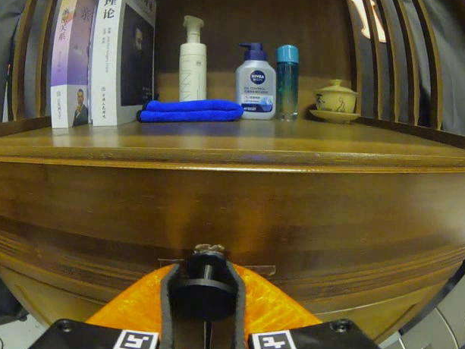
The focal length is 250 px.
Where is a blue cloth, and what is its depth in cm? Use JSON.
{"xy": [200, 110], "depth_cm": 32.3}
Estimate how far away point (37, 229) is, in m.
0.165
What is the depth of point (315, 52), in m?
0.429
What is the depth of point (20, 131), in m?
0.259
